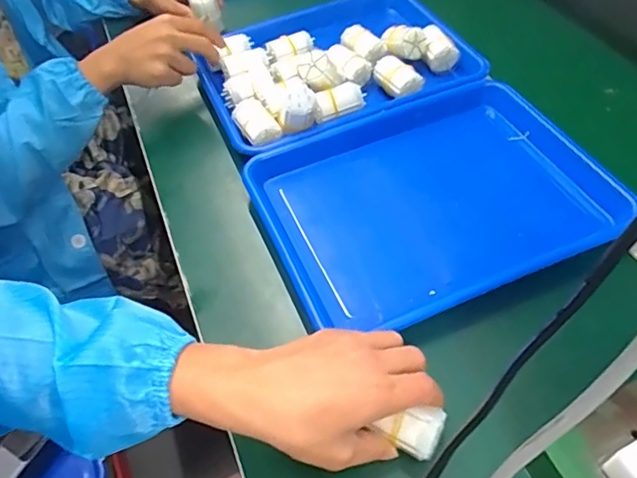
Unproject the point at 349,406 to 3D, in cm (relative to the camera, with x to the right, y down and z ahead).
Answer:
(2.0, 10.6, 34.9)

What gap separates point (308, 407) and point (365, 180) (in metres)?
0.309

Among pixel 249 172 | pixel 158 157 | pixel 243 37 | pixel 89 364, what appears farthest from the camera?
pixel 243 37

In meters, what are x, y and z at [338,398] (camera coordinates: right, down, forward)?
(0.012, 0.101, 0.348)

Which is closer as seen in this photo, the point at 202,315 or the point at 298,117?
the point at 202,315

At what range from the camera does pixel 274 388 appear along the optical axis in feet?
1.136

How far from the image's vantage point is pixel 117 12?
0.833 metres

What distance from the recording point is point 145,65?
62.0cm

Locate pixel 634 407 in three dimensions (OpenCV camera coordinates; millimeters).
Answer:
(219, 116, 388)

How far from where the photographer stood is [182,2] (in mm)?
788

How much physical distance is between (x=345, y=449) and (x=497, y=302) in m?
0.190

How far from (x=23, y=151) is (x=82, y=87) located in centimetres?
9.8

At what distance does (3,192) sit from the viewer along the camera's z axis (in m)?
0.610

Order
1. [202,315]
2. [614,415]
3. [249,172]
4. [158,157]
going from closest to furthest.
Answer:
1. [614,415]
2. [202,315]
3. [249,172]
4. [158,157]

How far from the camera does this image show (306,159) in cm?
60.2

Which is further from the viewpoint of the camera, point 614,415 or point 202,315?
point 202,315

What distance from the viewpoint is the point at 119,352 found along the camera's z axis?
1.115 feet

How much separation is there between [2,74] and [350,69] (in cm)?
45.7

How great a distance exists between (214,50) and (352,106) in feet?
0.652

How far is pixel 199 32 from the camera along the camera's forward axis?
64.9cm

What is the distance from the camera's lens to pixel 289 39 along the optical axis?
2.308ft

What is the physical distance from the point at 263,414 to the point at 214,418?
0.032 m

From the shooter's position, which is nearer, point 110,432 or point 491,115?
point 110,432
